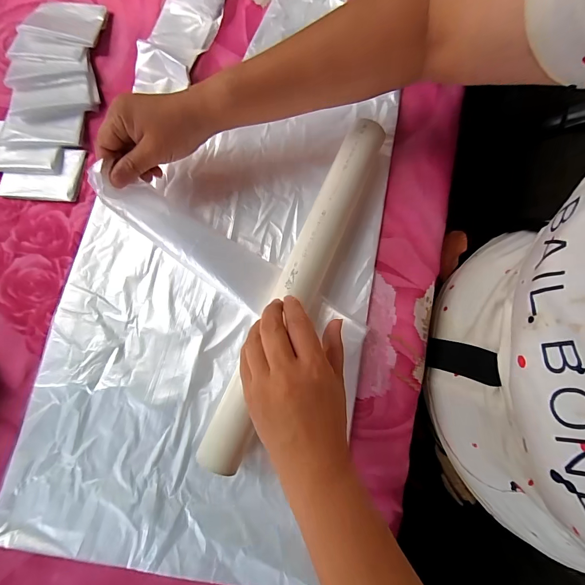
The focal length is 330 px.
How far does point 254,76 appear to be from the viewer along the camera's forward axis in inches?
10.67

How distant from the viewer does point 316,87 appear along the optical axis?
0.283 metres

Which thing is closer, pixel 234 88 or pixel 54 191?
pixel 234 88

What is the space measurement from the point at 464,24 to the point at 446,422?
34.0cm

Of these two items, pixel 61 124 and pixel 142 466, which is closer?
pixel 142 466

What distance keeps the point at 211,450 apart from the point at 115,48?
18.00 inches

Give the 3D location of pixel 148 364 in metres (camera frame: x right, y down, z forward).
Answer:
(-0.142, 0.070, 0.320)

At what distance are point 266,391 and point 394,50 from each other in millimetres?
281

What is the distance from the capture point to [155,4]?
40.0 cm

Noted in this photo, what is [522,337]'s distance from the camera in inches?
8.96

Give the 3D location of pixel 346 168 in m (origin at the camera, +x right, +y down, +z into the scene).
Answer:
(0.053, -0.121, 0.319)

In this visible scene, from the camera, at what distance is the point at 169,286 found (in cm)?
33.7

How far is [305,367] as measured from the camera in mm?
218

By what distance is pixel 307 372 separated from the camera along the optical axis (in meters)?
0.217

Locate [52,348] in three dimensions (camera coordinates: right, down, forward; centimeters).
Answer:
(-23.3, 5.4, 31.7)

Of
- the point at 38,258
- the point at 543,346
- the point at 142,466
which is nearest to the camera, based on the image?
the point at 543,346

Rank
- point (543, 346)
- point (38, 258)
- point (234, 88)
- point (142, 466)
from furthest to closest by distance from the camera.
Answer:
point (38, 258) → point (142, 466) → point (234, 88) → point (543, 346)

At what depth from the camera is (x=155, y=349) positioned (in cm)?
32.3

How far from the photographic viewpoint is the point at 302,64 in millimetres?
269

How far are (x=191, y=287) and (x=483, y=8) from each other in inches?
12.62

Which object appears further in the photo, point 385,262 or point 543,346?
point 385,262

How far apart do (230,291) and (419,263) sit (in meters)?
0.199

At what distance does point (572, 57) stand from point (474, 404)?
273 millimetres
